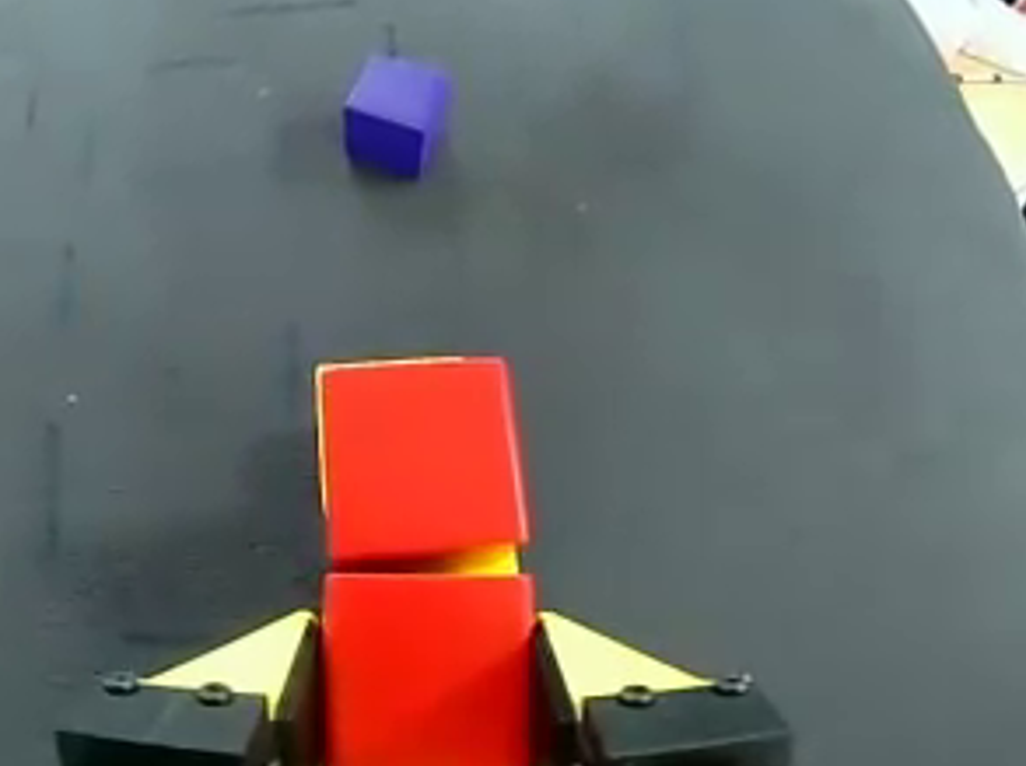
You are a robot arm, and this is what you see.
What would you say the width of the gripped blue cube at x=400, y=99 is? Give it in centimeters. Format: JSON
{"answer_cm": 3.5}
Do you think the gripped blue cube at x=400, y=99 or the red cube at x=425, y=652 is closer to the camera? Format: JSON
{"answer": "red cube"}
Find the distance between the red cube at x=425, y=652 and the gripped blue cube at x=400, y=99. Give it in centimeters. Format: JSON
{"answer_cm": 20.4}
